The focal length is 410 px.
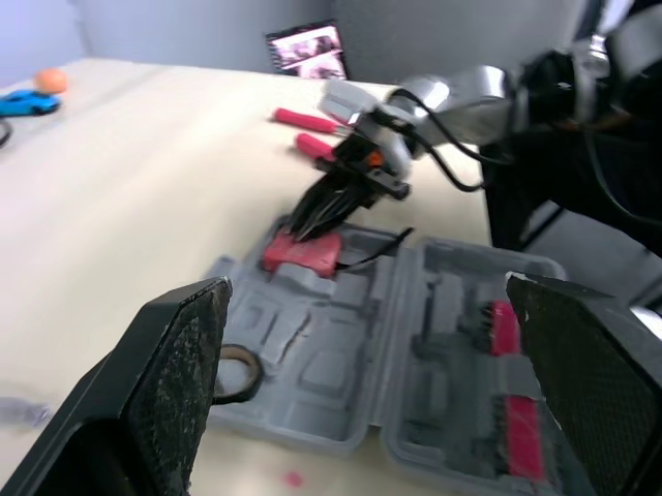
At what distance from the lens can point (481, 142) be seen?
369mm

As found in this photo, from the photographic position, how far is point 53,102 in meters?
0.585

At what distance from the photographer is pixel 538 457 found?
7.93 inches

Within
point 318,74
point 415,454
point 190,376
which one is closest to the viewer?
point 190,376

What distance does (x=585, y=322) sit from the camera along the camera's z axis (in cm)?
7.2

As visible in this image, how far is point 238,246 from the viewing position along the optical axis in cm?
34.7

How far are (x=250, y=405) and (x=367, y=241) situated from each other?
0.170 m

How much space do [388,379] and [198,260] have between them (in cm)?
18.4

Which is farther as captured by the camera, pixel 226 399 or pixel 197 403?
pixel 226 399

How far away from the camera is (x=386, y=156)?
1.112ft

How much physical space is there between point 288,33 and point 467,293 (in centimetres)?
94.2

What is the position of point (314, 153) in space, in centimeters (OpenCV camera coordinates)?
(-2.2, -11.4, 48.3)

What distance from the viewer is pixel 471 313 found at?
288mm

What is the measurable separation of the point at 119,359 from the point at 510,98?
35.4 cm

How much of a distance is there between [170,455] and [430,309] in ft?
0.797

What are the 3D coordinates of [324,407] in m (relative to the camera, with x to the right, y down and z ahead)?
(-0.005, 0.089, 0.227)

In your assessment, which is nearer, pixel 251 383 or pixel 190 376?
pixel 190 376

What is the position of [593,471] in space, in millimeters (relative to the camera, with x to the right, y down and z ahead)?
(45, 39, 70)

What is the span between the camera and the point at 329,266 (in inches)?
12.54

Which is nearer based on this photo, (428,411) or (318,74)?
(428,411)

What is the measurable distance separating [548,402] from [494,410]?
6.39 inches

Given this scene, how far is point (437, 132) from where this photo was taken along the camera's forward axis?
357mm

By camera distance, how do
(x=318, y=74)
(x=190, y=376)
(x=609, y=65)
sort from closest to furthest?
(x=190, y=376) → (x=609, y=65) → (x=318, y=74)
